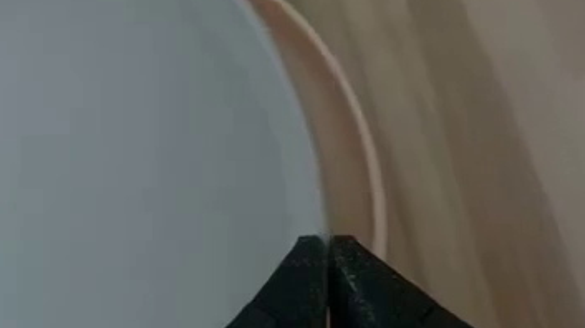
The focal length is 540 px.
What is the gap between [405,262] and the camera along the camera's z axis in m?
0.180

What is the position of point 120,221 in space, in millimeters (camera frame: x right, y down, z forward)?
(-45, 15, 140)

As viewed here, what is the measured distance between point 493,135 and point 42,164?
13.9 cm

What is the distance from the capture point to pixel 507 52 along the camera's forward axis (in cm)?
18.2

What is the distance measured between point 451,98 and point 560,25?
42mm

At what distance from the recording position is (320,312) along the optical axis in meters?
0.072

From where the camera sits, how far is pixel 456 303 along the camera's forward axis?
0.173 m

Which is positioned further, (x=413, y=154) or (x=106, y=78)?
(x=413, y=154)

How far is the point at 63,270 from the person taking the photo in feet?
0.473

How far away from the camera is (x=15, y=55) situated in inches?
5.48

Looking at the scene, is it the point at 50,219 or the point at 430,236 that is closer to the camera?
the point at 50,219

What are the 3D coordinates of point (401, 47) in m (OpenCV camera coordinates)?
(0.039, -0.042, 0.194)

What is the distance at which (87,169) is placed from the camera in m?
0.140

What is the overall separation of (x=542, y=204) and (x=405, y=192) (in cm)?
4.3

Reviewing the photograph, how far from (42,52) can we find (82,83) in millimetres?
13

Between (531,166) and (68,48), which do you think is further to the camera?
(531,166)

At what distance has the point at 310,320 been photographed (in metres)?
0.069
